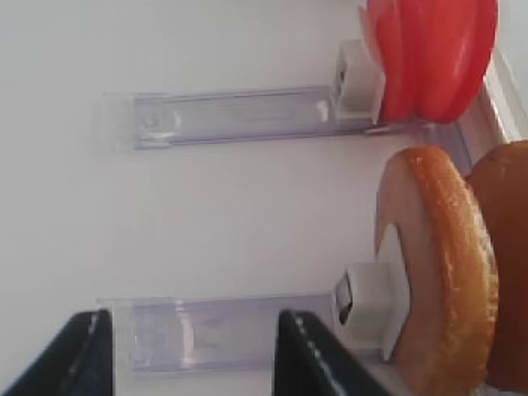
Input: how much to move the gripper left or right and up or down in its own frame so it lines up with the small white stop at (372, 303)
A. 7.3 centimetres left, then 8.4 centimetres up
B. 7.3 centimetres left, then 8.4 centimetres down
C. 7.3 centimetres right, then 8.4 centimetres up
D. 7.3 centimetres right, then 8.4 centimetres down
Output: D
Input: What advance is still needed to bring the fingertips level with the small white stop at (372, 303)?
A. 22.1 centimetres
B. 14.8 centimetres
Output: B
